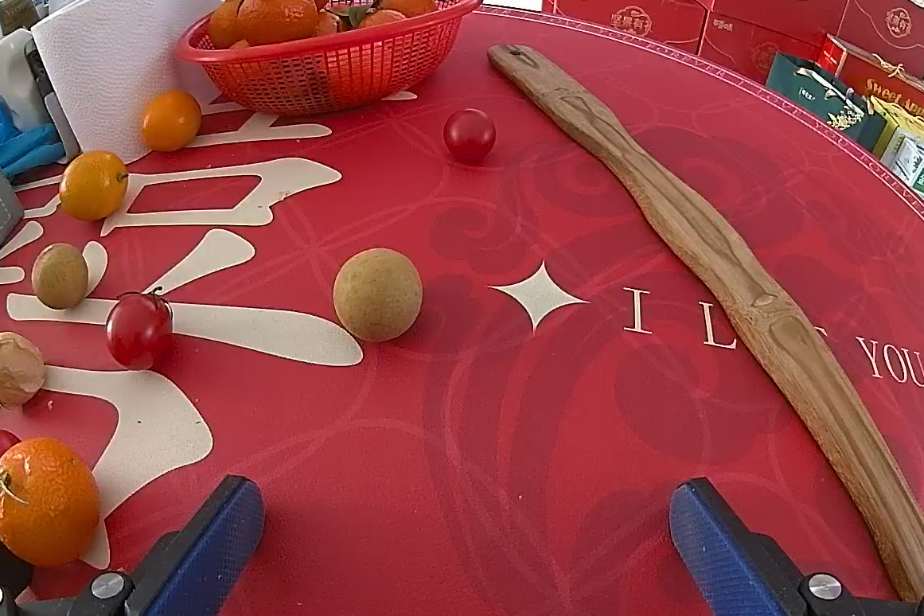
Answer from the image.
Q: What would you say the width of the yellow-green fruit located at (379,282) is?
A: 24 millimetres
Q: Tell me the distance between the camera and the yellow-green fruit located at (379,282).
A: 126 millimetres
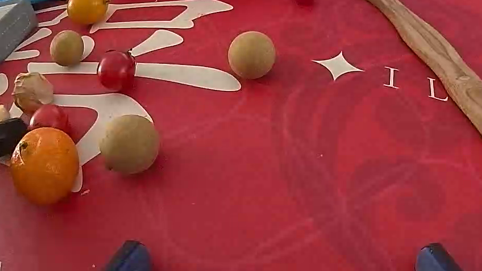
Q: Tell me the distance between the camera and the long wooden stick.
A: 157 millimetres
